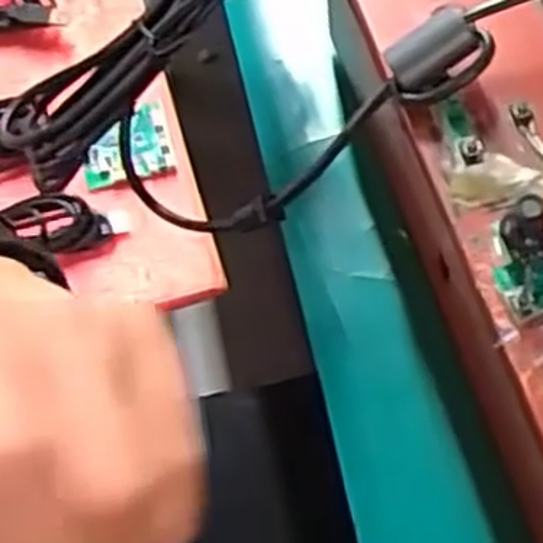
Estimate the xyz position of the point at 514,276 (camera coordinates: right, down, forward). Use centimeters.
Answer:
(7.3, 0.2, 29.6)

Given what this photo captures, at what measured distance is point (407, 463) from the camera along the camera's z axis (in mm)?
367

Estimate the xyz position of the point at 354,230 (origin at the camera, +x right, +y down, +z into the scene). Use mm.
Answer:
(33, -16, 392)

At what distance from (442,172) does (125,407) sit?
0.486 feet

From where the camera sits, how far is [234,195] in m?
1.36

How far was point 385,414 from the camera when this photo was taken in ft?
1.22

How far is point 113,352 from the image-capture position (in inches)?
8.18

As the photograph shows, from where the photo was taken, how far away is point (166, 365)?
0.21 meters

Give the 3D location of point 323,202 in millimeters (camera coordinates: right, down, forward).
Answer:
(21, -28, 397)

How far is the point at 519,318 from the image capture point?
29.3 cm

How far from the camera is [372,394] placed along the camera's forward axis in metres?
0.38

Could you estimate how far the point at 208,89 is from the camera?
4.334ft

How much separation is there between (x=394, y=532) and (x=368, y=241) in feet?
0.35

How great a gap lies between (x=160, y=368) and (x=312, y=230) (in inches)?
7.59

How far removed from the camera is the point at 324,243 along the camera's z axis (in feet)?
1.29

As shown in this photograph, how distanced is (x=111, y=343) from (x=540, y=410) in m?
0.14
